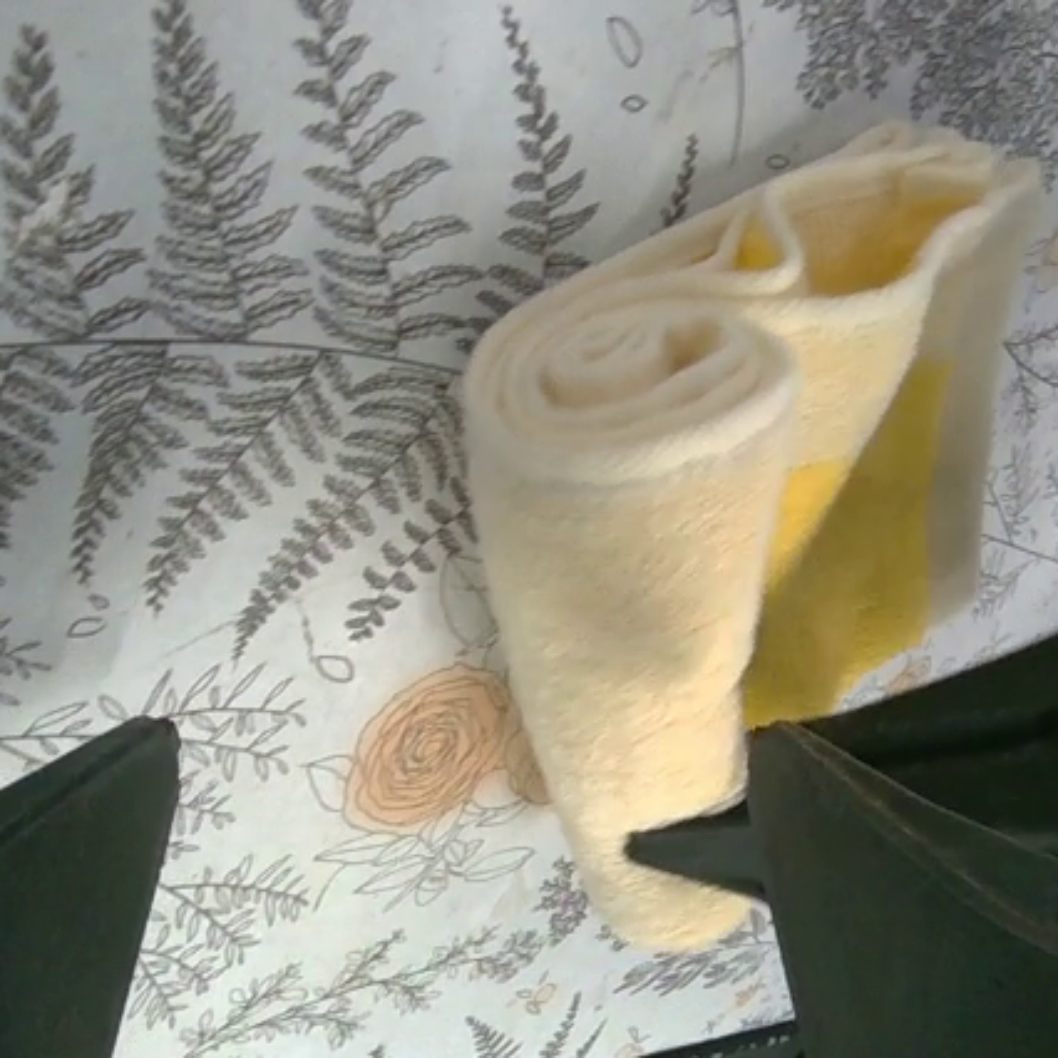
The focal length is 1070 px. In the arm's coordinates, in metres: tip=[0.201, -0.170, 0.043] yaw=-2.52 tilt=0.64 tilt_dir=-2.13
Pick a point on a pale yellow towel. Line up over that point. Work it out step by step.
Pale yellow towel: pixel (689, 376)
Spot straight below the gripper: (321, 598)
Error right in the picture ≈ 0.038 m
Error up in the picture ≈ 0.046 m
Picture right, in the arm's axes = (cos(yaw), sin(yaw)) = (cos(-2.52), sin(-2.52)) = (-0.813, -0.582)
Picture up, in the arm's axes = (-sin(yaw), cos(yaw)) = (0.582, -0.813)
Move = error right · picture right + error up · picture up = 0.038 · (-0.813, -0.582) + 0.046 · (0.582, -0.813) = (-0.004, -0.060) m
Goal = tip + move = (0.201, -0.170) + (-0.004, -0.060) = (0.197, -0.230) m
Length of the move = √((-0.004)² + (-0.060)²) = 0.060 m
Lined up to begin with (within 0.02 m)? 0.060 ≥ 0.02, so no
